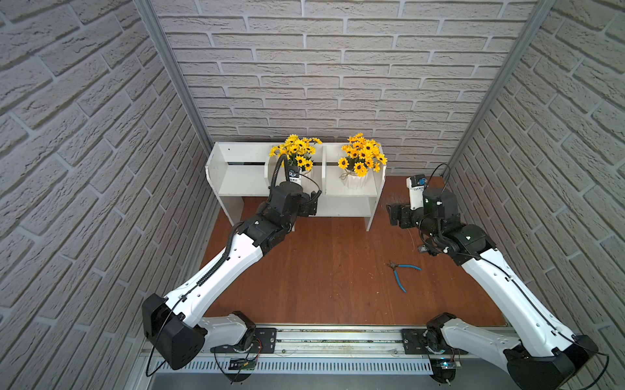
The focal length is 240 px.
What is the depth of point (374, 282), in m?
0.89
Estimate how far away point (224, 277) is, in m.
0.44
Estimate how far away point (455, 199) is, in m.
0.51
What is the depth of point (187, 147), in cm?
97.1
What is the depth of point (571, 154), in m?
0.63
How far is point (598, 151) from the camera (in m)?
0.57
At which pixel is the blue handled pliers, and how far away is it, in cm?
(394, 266), 91.7 cm
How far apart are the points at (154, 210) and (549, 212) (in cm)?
122.6
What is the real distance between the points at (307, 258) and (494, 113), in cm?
93.8
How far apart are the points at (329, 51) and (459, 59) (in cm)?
46.6
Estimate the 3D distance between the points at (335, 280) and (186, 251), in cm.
62.9
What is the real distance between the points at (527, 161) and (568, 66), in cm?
27.0
